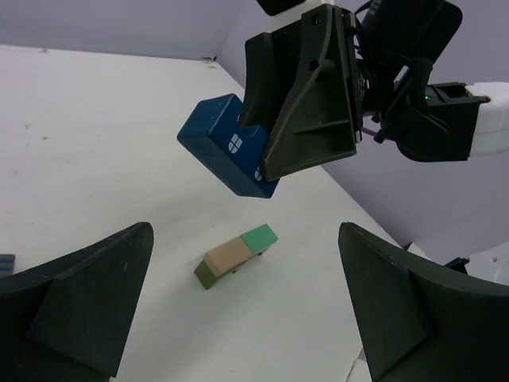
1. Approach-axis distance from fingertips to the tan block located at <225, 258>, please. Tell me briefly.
The approach-axis offset between the TCP and the tan block located at <225, 258> is 4.5 in.
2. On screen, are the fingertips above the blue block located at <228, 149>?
No.
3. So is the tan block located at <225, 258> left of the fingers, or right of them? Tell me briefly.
To reach the tan block located at <225, 258>, the hand has to go left.
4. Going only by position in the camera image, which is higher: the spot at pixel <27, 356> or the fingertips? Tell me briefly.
In the camera image, the fingertips appear higher than the spot at pixel <27, 356>.
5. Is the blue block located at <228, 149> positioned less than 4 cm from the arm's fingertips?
No.
